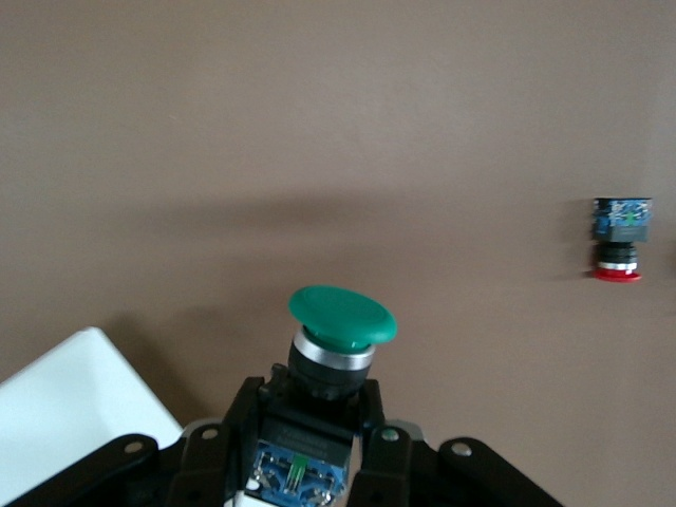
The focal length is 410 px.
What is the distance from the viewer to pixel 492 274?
40.3 cm

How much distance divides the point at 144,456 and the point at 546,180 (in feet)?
1.275

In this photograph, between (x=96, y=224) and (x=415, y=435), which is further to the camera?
(x=96, y=224)

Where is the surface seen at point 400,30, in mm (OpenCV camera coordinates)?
(52, -194, 350)

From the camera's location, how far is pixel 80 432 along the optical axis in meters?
0.363

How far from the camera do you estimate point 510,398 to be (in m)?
0.436

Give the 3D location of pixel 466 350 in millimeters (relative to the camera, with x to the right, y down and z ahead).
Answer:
(130, 98, 422)

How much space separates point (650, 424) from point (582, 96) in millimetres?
360

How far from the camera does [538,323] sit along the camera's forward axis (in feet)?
1.364

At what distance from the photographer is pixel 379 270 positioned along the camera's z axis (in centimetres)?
40.1

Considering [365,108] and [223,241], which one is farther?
[223,241]

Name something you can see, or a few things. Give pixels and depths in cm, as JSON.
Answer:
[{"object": "button", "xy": [340, 318], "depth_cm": 14.6}]

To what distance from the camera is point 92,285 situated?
0.402 meters

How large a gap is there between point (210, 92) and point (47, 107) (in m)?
0.148

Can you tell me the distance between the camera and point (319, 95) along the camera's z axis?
1.188 feet

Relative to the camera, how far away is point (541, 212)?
389 mm

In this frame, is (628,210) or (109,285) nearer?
(628,210)

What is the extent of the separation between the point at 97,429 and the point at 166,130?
27.6 centimetres
